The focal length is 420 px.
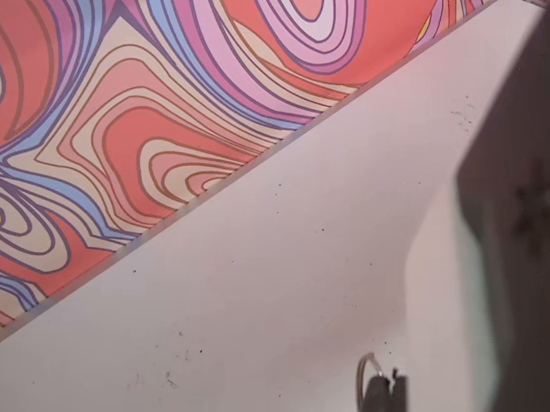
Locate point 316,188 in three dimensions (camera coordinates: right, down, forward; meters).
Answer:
(0.065, -0.024, 0.621)

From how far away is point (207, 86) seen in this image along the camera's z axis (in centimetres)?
63.7

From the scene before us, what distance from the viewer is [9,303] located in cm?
69.6

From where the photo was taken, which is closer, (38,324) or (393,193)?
(393,193)

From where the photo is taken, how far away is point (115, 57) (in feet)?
1.876

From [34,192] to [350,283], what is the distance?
1.350ft

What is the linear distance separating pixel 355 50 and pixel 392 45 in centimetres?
8.1

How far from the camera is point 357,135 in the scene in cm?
65.1

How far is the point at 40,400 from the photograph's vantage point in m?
0.597

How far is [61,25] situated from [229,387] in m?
0.419

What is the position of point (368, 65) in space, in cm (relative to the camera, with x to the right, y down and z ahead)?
(16.9, -23.8, 73.0)

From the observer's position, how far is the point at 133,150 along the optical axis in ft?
2.117

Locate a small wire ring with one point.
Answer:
(359, 377)

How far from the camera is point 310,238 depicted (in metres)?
0.575

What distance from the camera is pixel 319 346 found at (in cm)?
48.5

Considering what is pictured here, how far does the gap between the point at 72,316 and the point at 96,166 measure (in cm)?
18.6

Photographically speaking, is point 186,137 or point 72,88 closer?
point 72,88
